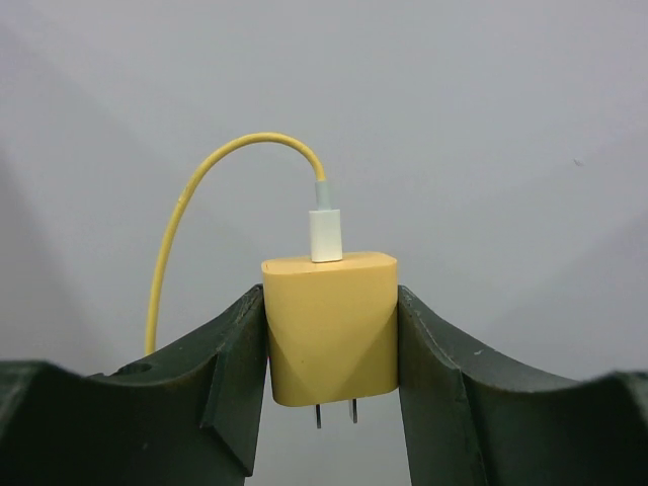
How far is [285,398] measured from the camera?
0.12 metres

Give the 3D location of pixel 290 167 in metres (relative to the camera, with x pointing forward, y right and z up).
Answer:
(0.499, -0.049, 0.096)

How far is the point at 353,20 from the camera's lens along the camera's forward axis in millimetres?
459

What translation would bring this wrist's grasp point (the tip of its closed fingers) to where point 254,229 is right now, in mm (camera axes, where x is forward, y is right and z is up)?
(367, -98, 38)

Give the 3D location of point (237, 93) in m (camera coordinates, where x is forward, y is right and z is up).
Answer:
(0.478, -0.111, 0.182)

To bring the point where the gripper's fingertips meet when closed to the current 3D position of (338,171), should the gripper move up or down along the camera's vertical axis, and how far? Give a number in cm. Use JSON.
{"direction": "up", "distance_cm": 11.0}

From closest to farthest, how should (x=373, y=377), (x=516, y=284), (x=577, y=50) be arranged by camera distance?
(x=373, y=377), (x=577, y=50), (x=516, y=284)

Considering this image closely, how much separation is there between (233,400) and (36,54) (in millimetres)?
558

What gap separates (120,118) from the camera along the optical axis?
1.585ft

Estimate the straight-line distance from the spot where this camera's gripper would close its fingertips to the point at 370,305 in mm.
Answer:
34

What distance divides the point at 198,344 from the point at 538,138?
52.4cm

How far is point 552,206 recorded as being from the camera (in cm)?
52.1

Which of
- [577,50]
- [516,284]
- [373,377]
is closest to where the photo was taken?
[373,377]

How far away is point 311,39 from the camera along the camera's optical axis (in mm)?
463

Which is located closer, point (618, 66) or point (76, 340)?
point (618, 66)

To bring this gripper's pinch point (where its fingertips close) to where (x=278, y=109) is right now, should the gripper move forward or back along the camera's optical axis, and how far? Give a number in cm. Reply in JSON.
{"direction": "forward", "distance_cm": 33.3}

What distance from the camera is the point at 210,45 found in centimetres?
46.5

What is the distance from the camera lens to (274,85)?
1.558ft

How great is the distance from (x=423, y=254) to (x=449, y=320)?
0.11 m

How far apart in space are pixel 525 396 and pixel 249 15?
1.684ft

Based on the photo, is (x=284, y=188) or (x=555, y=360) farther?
(x=555, y=360)

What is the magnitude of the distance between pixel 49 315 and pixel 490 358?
2.054ft

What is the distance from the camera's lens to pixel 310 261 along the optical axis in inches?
5.11

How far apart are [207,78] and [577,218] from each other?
511 millimetres

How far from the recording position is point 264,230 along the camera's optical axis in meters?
0.52

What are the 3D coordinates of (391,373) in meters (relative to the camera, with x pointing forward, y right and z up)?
(0.123, 0.019, -0.040)

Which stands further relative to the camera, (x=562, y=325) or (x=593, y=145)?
(x=562, y=325)
